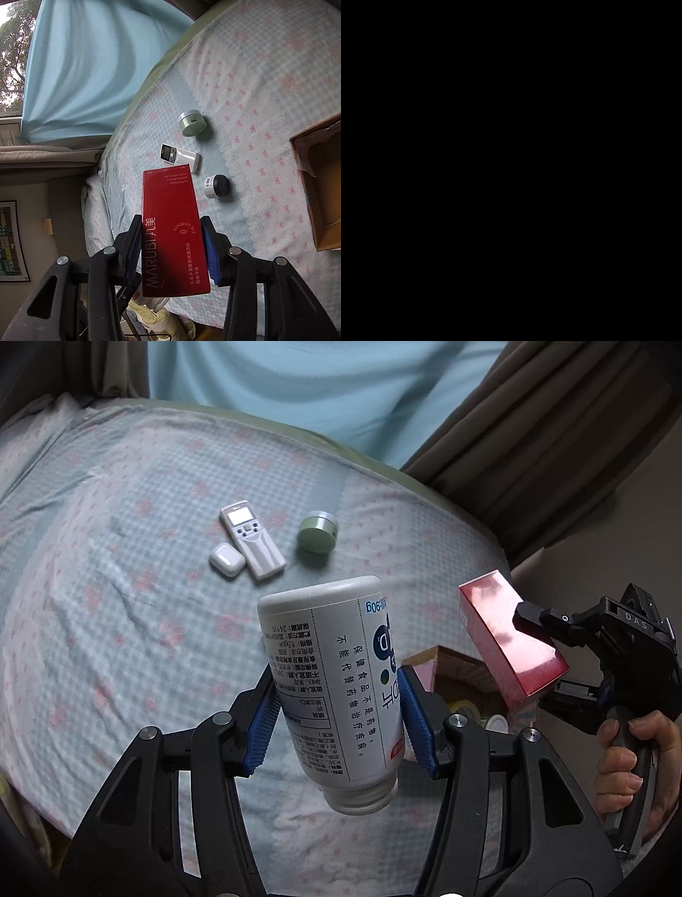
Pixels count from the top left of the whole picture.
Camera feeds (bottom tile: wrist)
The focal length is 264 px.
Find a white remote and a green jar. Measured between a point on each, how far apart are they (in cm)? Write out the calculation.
White remote: pixel (252, 546), depth ≈ 41.0 cm
Green jar: pixel (317, 537), depth ≈ 43.4 cm
Offset across the image ≈ 10.7 cm
Depth offset = 43.4 - 41.0 = 2.4 cm
Total distance = √(offset across the image² + depth offset²) = √(10.7² + 2.4²) = 11.0 cm
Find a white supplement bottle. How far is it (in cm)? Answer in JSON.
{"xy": [337, 683], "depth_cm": 8.1}
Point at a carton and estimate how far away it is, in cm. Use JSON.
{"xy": [507, 636], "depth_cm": 15.6}
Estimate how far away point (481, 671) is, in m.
0.411
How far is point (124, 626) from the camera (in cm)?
29.2
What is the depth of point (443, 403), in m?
0.636
